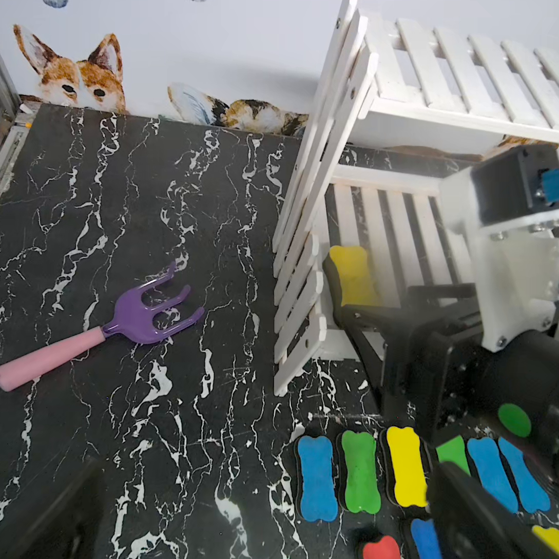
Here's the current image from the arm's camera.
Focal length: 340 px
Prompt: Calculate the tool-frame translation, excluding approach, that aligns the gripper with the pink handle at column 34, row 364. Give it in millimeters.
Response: To center the pink handle at column 34, row 364 on the tool axis, the gripper moves 237 millimeters left and 137 millimeters down.

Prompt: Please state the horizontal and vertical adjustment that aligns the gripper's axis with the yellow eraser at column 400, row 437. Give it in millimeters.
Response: It's 145 millimeters right and 221 millimeters down in the gripper's frame.

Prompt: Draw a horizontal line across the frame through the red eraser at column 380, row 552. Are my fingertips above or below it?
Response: In the frame, the fingertips are above the red eraser at column 380, row 552.

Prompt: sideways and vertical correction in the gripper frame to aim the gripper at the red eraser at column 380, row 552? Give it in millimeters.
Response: Aligning the claw with the red eraser at column 380, row 552 in gripper coordinates takes 105 millimeters right and 268 millimeters down.

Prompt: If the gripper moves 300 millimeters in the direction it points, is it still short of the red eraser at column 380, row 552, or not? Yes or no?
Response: no

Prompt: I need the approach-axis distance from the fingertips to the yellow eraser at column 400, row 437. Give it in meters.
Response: Around 0.20 meters forward.

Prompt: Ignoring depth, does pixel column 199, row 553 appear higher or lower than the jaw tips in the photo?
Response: In the photo, pixel column 199, row 553 appears lower than the jaw tips.

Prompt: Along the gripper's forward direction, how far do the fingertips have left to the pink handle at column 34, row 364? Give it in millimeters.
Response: Around 216 millimeters to go.

